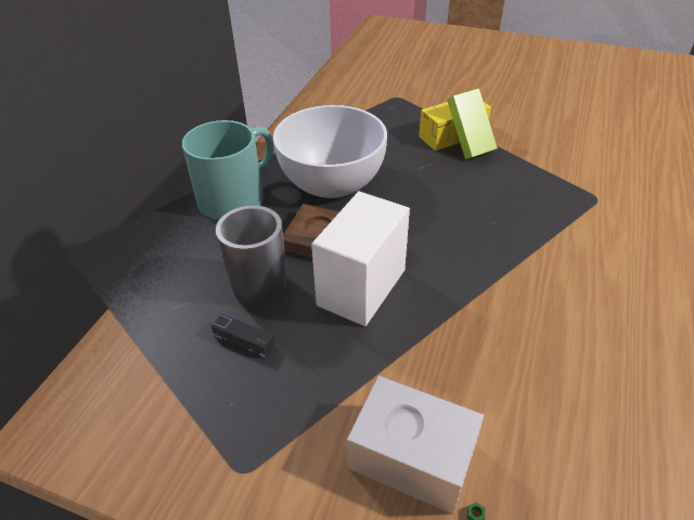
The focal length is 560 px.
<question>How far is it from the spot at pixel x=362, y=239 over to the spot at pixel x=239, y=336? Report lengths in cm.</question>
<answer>15.2 cm</answer>
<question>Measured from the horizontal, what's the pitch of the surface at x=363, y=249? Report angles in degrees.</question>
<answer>0 deg</answer>
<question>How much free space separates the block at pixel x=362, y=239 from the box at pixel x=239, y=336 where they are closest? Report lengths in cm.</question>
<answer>6.3 cm</answer>
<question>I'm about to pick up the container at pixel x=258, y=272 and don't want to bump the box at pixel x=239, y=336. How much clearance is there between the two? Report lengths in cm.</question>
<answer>3.0 cm</answer>
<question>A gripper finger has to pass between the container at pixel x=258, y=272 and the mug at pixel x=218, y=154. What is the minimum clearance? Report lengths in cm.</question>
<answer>8.9 cm</answer>
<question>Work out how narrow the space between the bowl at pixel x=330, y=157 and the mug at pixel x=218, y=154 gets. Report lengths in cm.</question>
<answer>0.7 cm</answer>
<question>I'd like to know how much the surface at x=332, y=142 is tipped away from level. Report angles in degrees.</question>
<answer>58 deg</answer>
